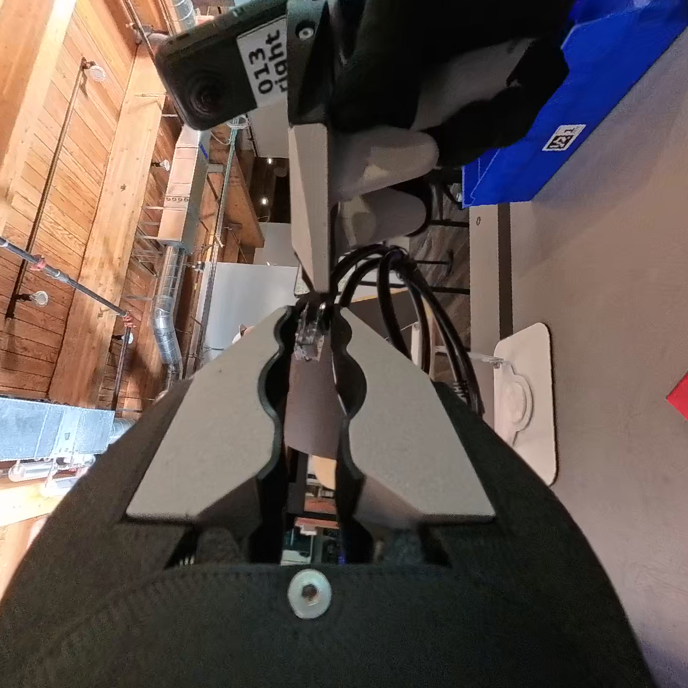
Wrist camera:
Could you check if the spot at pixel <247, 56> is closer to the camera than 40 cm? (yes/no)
yes
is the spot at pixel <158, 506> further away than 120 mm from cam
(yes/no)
no
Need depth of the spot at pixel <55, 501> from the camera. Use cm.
234.8 cm
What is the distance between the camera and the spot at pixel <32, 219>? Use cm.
260.7 cm
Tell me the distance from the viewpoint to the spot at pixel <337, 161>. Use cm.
14.5 cm
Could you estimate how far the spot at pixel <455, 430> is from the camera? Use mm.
82 mm
